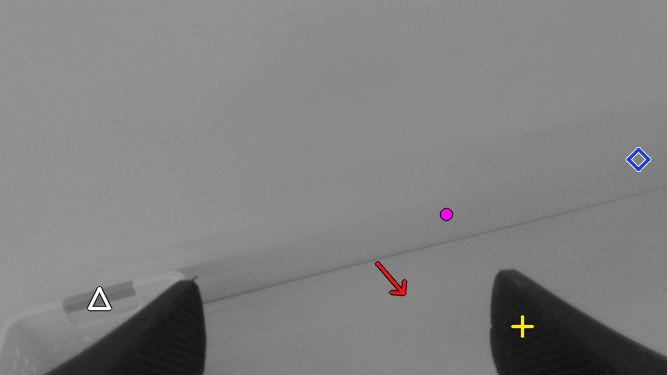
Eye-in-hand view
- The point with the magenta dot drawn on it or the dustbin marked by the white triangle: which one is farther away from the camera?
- the point with the magenta dot drawn on it
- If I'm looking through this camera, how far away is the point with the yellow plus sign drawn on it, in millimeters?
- 101 mm
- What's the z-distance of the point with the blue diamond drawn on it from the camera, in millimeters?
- 765 mm
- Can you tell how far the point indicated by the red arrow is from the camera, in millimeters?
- 694 mm
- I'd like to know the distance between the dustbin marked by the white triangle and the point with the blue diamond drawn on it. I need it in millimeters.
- 805 mm
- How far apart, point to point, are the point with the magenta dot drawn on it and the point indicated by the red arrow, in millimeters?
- 137 mm
